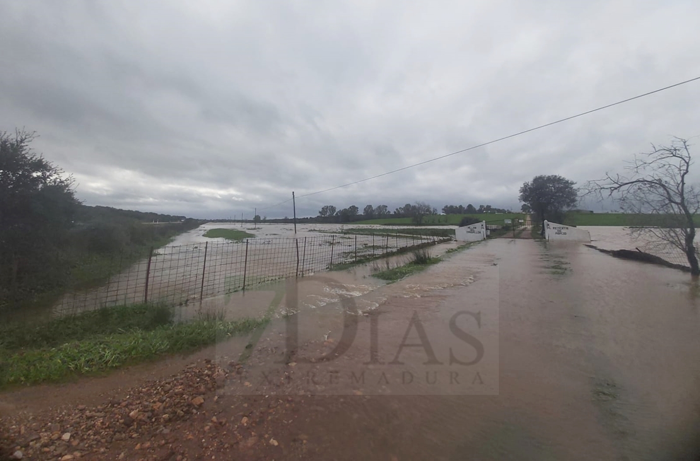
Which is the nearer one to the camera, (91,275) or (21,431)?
(21,431)

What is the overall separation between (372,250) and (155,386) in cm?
1649

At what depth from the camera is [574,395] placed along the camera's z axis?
351 cm

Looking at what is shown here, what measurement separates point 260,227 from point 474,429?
76.5 metres

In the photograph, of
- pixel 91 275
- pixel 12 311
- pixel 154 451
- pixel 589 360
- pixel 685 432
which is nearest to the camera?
pixel 154 451

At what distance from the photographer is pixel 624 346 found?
16.3 feet

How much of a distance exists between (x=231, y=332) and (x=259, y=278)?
5489 mm

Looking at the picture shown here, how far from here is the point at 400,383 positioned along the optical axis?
3.76m

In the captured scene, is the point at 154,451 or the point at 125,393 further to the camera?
the point at 125,393

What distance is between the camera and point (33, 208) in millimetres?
7699

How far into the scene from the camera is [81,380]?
3.63m

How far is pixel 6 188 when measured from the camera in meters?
7.38

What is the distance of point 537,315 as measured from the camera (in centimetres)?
658

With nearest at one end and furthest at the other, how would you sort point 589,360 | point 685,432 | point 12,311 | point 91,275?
point 685,432, point 589,360, point 12,311, point 91,275

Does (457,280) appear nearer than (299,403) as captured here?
No

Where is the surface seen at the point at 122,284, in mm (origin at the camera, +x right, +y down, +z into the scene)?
(-6863, 1633, 9766)

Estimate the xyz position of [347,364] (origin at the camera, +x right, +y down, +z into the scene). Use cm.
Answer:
(-3, 175, 426)

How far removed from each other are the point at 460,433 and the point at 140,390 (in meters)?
3.20

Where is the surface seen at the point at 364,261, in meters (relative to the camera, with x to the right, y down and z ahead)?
(0.67, 1.40, 14.70)

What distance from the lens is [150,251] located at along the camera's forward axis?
706 cm

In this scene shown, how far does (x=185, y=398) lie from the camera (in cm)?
324

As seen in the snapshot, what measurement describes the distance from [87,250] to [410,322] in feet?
42.1

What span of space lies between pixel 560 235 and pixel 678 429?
29.7 meters
